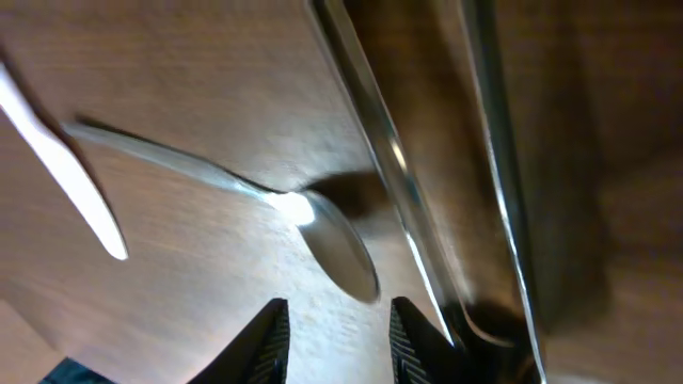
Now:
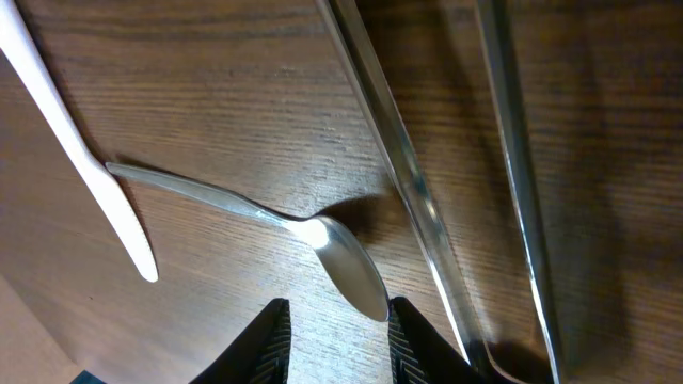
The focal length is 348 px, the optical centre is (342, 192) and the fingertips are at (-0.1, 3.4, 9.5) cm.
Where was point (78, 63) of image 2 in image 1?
[12, 14]
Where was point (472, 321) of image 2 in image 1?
[449, 281]
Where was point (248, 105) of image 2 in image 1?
[202, 53]
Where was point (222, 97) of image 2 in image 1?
[173, 46]
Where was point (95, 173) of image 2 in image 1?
[45, 139]
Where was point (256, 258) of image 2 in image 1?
[224, 227]
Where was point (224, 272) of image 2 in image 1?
[194, 244]
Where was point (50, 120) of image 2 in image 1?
out of view
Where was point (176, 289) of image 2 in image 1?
[147, 266]
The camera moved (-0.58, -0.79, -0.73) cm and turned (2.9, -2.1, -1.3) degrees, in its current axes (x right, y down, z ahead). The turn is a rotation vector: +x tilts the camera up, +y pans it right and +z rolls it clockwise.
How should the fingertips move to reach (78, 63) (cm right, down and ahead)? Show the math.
Match in image 1: (12, 14)
Lens distortion: small
Corrected for the turn = (12, 14) rotated by (-2.9, 2.1, 1.3) degrees = (46, 34)
Parallax in x = 46 − 78 = -32 px
Pixels from centre = 46 − 342 = -296 px
Depth = (focal length × move right − pixels from centre × move ahead) ÷ parallax = (348 × (-0.58) − (-296) × (-0.73)) ÷ (-32) = (-201.84 − 216.08) ÷ (-32) = -417.92 ÷ (-32) = 13.1 cm
Right of the camera ≈ -10.1 cm
Down from the camera ≈ -5.0 cm
From the fingertips = (right, down, depth) − fingertips = (-10.1, -5.0, 13.1) − (-0.1, 3.4, 9.5) = (-10.0, -8.4, 3.6) cm
Between the fingers? no
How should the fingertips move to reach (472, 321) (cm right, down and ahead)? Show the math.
Match in image 1: (449, 281)
Lens distortion: small
Corrected for the turn = (449, 281) rotated by (-2.9, 2.1, 1.3) degrees = (463, 304)
Parallax in y = 304 − 321 = -17 px
Pixels from centre = 304 − 192 = 112 px
Depth = (focal length × move down − pixels from centre × move ahead) ÷ parallax = (348 × (-0.79) − 112 × (-0.73)) ÷ (-17) = (-274.92 − (-81.76)) ÷ (-17) = -193.16 ÷ (-17) = 11.4 cm
Right of the camera = (x − centre x) × depth ÷ focal length = (472 − 342) × 11.4 ÷ 348 = 4.3 cm
Down from the camera = (y − centre y) × depth ÷ focal length = (321 − 192) × 11.4 ÷ 348 = 4.2 cm
From the fingertips = (right, down, depth) − fingertips = (4.3, 4.2, 11.4) − (-0.1, 3.4, 9.5) = (4.4, 0.8, 1.9) cm
Between the fingers? maybe
